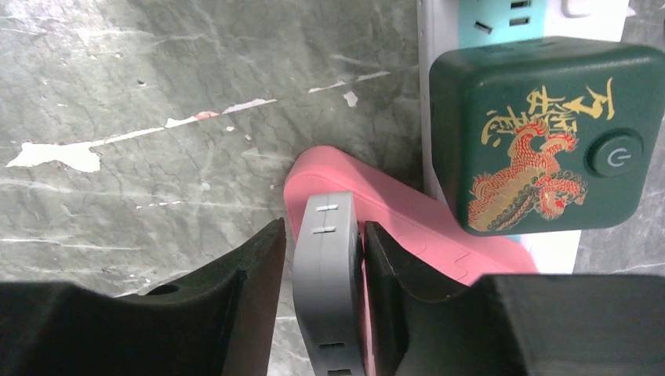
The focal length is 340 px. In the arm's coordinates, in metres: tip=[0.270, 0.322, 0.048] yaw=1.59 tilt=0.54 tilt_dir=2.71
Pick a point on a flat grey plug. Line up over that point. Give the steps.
Flat grey plug: at (325, 265)
Going straight down, the gripper lands at: (325, 228)
Gap right in the picture ≈ -0.008 m
Gap up in the picture ≈ 0.008 m (measured parallel to the ground, though from here the point appears below the landing spot)
Picture right, in the arm's axes = (cos(yaw), sin(yaw)) = (cos(1.59), sin(1.59)) = (-0.019, 1.000)
Picture up, in the arm's axes = (-sin(yaw), cos(yaw)) = (-1.000, -0.019)
Move = gap right × picture right + gap up × picture up = -0.008 × (-0.019, 1.000) + 0.008 × (-1.000, -0.019) = (-0.008, -0.008) m
New position = tip + move = (0.270, 0.322) + (-0.008, -0.008) = (0.262, 0.314) m
Distance to move = √((-0.008)² + (-0.008)²) = 0.011 m
Lined up already (within 0.02 m)? 0.011 < 0.02, so yes
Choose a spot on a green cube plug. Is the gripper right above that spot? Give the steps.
Green cube plug: at (541, 133)
Going straight down, the gripper lands at: (325, 228)
Gap right in the picture ≈ 0.059 m
Gap up in the picture ≈ 0.050 m
Picture right, in the arm's axes = (cos(yaw), sin(yaw)) = (cos(1.59), sin(1.59)) = (-0.019, 1.000)
Picture up, in the arm's axes = (-sin(yaw), cos(yaw)) = (-1.000, -0.019)
Move = gap right × picture right + gap up × picture up = 0.059 × (-0.019, 1.000) + 0.050 × (-1.000, -0.019) = (-0.051, 0.058) m
New position = tip + move = (0.270, 0.322) + (-0.051, 0.058) = (0.219, 0.380) m
Distance to move = √((-0.051)² + 0.058²) = 0.077 m
Lined up (within 0.02 m)? 0.077 ≥ 0.02, so no
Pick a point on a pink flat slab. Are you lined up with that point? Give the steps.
Pink flat slab: at (392, 211)
Going straight down, the gripper lands at: (325, 228)
Gap right in the picture ≈ 0.028 m
Gap up in the picture ≈ 0.008 m
Picture right, in the arm's axes = (cos(yaw), sin(yaw)) = (cos(1.59), sin(1.59)) = (-0.019, 1.000)
Picture up, in the arm's axes = (-sin(yaw), cos(yaw)) = (-1.000, -0.019)
Move = gap right × picture right + gap up × picture up = 0.028 × (-0.019, 1.000) + 0.008 × (-1.000, -0.019) = (-0.009, 0.028) m
New position = tip + move = (0.270, 0.322) + (-0.009, 0.028) = (0.261, 0.350) m
Distance to move = √((-0.009)² + 0.028²) = 0.029 m
Lined up (within 0.02 m)? 0.029 ≥ 0.02, so no
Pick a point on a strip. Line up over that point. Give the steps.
Strip: at (502, 19)
Going straight down, the gripper lands at: (325, 228)
Gap right in the picture ≈ 0.076 m
Gap up in the picture ≈ 0.086 m
Picture right, in the arm's axes = (cos(yaw), sin(yaw)) = (cos(1.59), sin(1.59)) = (-0.019, 1.000)
Picture up, in the arm's axes = (-sin(yaw), cos(yaw)) = (-1.000, -0.019)
Move = gap right × picture right + gap up × picture up = 0.076 × (-0.019, 1.000) + 0.086 × (-1.000, -0.019) = (-0.087, 0.074) m
New position = tip + move = (0.270, 0.322) + (-0.087, 0.074) = (0.183, 0.396) m
Distance to move = √((-0.087)² + 0.074²) = 0.114 m
Lined up already (within 0.02 m)? 0.114 ≥ 0.02, so no
